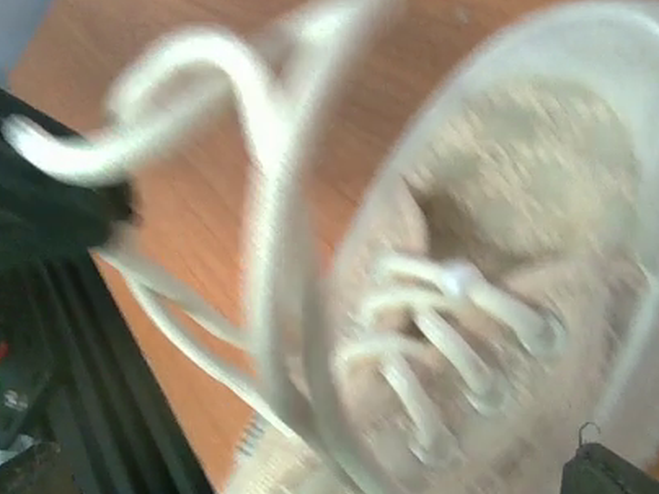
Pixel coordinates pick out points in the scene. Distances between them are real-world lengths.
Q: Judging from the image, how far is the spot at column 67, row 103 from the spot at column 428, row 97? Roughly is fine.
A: 34 cm
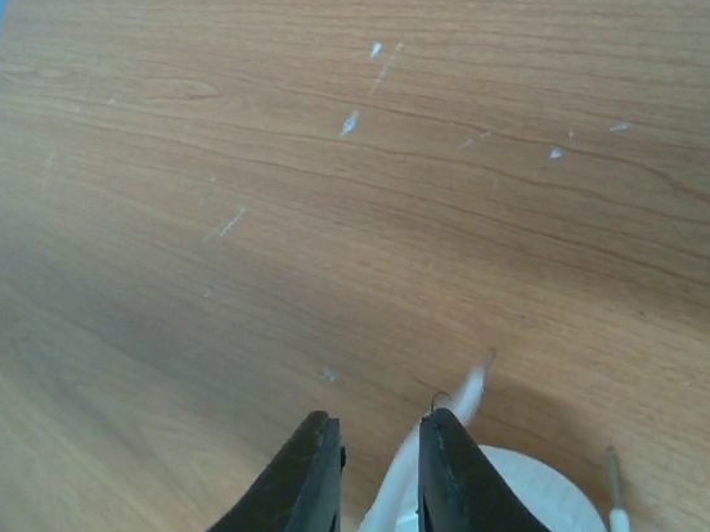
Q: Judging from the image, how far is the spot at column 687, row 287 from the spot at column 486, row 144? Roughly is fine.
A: 9 cm
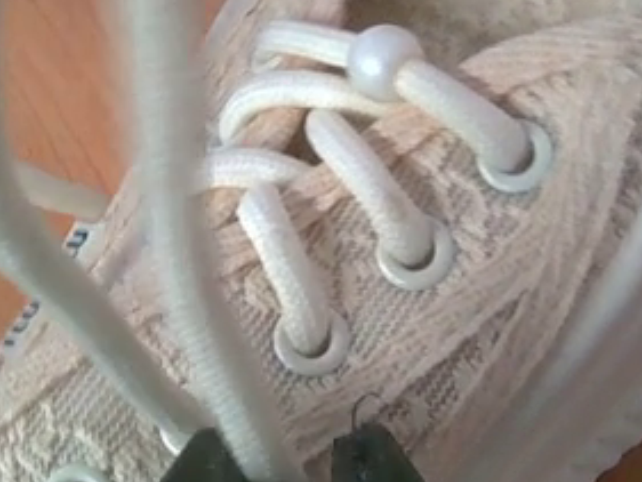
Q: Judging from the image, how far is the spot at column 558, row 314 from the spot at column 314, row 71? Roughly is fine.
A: 4 cm
